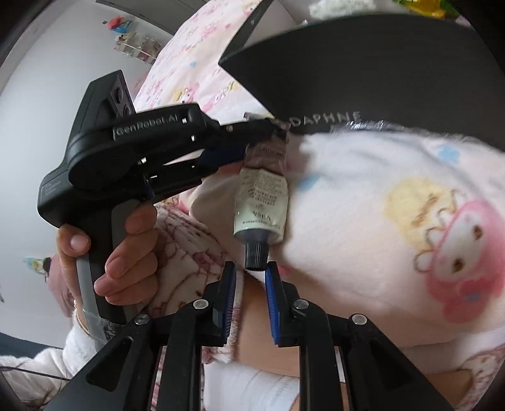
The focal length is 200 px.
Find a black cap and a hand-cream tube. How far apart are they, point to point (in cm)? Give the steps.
Black cap: pixel (256, 251), depth ≈ 12.2 cm
Hand-cream tube: pixel (262, 192), depth ≈ 13.4 cm
Offset across the image ≈ 3.9 cm
Depth offset = 13.4 - 12.2 = 1.2 cm
Distance = √(offset across the image² + depth offset²) = √(3.9² + 1.2²) = 4.1 cm
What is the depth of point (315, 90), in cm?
11.9
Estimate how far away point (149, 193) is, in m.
0.123
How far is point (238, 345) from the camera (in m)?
0.134
